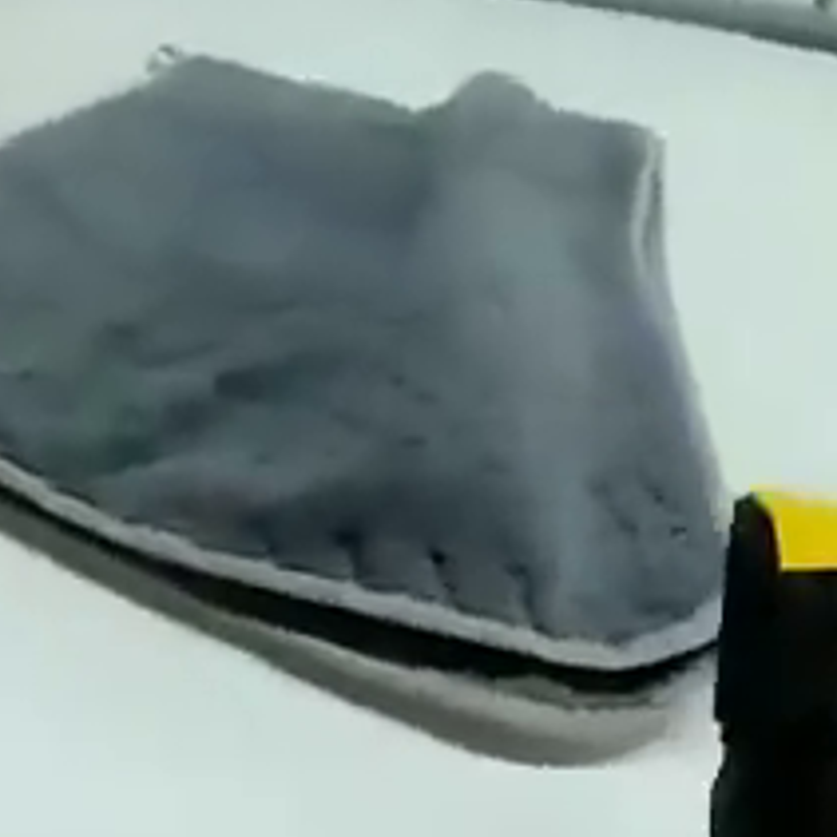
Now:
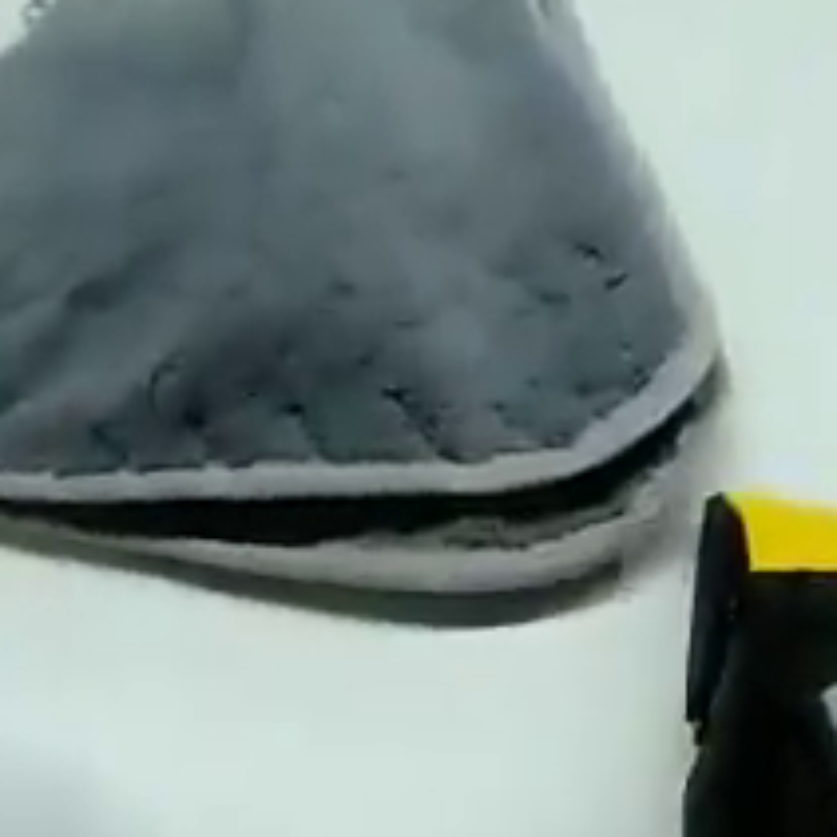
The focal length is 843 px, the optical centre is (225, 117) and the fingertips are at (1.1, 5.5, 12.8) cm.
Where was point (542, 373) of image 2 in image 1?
[616, 585]
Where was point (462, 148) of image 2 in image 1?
[576, 370]
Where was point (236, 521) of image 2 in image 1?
[357, 633]
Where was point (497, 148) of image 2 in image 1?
[603, 381]
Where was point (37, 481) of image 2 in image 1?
[175, 544]
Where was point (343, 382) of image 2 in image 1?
[477, 547]
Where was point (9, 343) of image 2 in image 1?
[146, 398]
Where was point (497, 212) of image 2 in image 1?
[598, 437]
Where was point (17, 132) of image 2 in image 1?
[150, 180]
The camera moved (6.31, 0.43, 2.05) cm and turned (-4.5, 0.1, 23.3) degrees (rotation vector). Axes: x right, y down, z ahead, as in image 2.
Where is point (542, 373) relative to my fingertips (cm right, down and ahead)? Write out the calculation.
Same point in image 1: (616, 585)
Lens distortion: too large to triangulate
Depth by eye ≈ 13.6 cm
Right of the camera ≈ 5.6 cm
Down from the camera ≈ 4.5 cm
Offset = (right, down, depth) − fingertips = (5.6, 4.5, 13.6) − (1.1, 5.5, 12.8) = (4.5, -1.0, 0.8) cm
Between the fingers? maybe
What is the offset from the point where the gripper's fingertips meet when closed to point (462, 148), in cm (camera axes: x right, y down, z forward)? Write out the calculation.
Same point in image 1: (576, 370)
Lens distortion: too large to triangulate
Depth by eye ≈ 20.2 cm
Right of the camera = (x − centre x) × depth / focal length = (462 − 225) × 20.2 / 843 = 5.7 cm
Down from the camera = (y − centre y) × depth / focal length = (148 − 117) × 20.2 / 843 = 0.7 cm
Offset = (right, down, depth) − fingertips = (5.7, 0.7, 20.2) − (1.1, 5.5, 12.8) = (4.6, -4.8, 7.4) cm
Between the fingers? no
